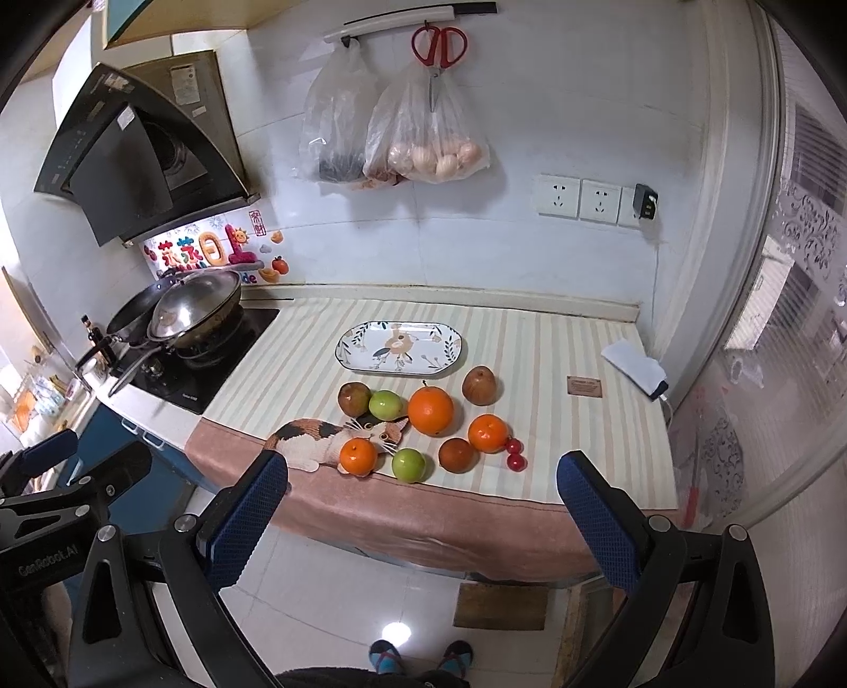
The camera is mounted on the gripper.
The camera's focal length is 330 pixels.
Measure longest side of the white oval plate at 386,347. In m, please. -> About 0.277 m.
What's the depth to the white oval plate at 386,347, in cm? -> Its depth is about 72.8 cm.
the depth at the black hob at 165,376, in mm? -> I'd estimate 763 mm.
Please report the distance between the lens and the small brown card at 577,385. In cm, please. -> Roughly 59.6 cm from the viewpoint.
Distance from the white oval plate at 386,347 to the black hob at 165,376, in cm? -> The distance is about 69.3 cm.
